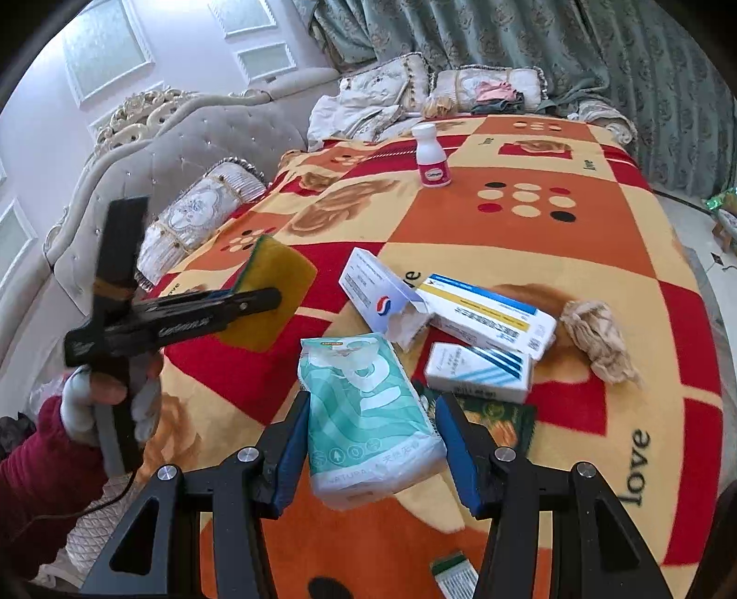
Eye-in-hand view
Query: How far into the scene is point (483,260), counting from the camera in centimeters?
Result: 28.6 cm.
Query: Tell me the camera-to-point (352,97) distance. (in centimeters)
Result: The depth is 150.0 cm.
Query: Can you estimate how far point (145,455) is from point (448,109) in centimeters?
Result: About 163.4 cm apart.
